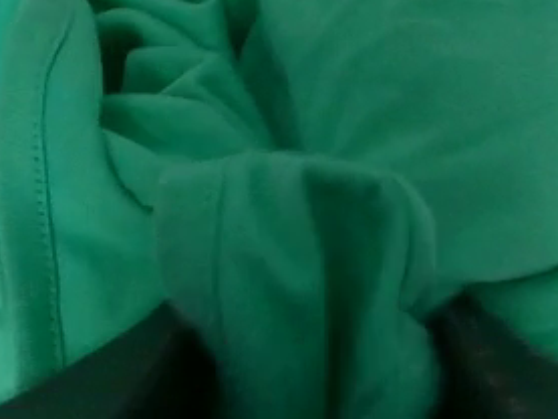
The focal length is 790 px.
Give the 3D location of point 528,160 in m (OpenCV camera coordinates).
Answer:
(0.042, -0.008, 0.130)

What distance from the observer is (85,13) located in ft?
0.568

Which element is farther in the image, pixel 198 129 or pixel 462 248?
pixel 198 129

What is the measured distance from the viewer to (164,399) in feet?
0.311

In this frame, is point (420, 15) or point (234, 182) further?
point (420, 15)

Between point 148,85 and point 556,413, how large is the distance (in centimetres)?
11.8

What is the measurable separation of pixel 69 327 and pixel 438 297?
0.071 metres

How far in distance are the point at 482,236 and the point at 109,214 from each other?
73 millimetres

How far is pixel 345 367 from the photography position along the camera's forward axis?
10.0 cm

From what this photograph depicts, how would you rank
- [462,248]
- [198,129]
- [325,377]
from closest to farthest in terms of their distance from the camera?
1. [325,377]
2. [462,248]
3. [198,129]

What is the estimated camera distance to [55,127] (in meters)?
0.157

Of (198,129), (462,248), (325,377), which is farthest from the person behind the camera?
(198,129)

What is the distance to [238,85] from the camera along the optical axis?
0.163m

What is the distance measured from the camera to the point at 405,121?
0.135 m

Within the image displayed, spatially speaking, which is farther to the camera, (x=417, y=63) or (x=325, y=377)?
(x=417, y=63)

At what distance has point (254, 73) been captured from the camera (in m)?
0.165

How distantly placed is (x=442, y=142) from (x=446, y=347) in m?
0.039

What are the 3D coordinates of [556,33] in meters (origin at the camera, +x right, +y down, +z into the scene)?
(0.050, -0.032, 0.139)

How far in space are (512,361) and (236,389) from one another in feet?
0.113

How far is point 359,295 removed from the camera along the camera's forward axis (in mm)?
101

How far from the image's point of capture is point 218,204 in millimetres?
101

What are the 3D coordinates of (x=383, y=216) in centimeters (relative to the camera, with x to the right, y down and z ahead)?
(1.4, 0.1, 10.2)

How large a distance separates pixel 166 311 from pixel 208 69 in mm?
64
